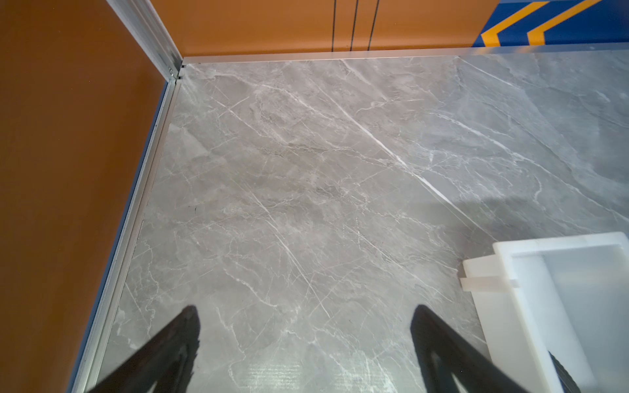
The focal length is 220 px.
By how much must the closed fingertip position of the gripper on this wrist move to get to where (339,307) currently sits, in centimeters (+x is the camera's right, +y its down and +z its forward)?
(3.6, 8.1, 17.3)

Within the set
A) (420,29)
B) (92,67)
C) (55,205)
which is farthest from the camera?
(420,29)

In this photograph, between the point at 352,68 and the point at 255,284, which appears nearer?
the point at 255,284

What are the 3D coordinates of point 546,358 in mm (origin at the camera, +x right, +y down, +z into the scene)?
(189, 124, 175)

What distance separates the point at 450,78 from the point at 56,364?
681 millimetres

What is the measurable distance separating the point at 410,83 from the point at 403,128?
0.308 feet

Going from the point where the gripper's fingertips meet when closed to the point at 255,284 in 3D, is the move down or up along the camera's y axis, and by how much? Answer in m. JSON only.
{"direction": "down", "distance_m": 0.059}

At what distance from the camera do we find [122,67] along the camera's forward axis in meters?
0.360

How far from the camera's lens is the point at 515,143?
1.097 feet

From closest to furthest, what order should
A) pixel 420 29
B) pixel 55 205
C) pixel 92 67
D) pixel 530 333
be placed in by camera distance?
pixel 530 333 → pixel 55 205 → pixel 92 67 → pixel 420 29

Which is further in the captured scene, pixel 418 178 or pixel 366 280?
pixel 418 178

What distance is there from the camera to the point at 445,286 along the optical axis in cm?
27.0

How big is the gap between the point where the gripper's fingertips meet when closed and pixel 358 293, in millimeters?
199

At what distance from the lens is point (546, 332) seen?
24.6 centimetres

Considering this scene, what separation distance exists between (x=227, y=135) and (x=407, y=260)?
0.326m

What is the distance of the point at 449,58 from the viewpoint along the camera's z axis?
0.404 meters

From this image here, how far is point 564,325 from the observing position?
0.248 m

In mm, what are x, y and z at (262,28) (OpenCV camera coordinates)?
(-89, -290, 416)

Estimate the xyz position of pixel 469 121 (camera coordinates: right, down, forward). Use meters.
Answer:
(0.257, -0.108, 0.354)

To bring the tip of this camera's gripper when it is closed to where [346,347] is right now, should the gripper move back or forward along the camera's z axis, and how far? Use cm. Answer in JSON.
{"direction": "forward", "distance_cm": 15.8}

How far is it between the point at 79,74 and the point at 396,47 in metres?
0.523

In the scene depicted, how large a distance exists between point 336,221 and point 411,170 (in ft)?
0.443

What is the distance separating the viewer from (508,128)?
0.345m

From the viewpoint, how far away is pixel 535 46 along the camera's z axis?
0.416m

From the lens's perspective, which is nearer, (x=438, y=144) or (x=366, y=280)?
(x=366, y=280)

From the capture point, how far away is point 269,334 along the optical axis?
261 millimetres

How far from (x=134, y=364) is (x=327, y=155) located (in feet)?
1.017
